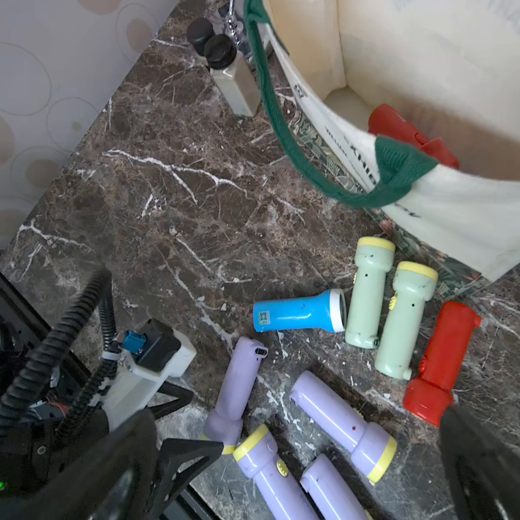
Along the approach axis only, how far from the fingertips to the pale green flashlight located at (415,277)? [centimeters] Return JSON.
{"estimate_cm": 21.9}
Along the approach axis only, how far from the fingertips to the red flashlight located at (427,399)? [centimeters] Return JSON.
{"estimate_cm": 14.3}
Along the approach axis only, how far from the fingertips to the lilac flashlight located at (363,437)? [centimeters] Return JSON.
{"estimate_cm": 13.0}
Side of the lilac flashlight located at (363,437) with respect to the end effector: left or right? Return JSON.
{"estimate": "right"}
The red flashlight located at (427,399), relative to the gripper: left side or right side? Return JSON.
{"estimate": "right"}
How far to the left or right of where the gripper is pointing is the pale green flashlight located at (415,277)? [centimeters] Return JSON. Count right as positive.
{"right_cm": 13.0}
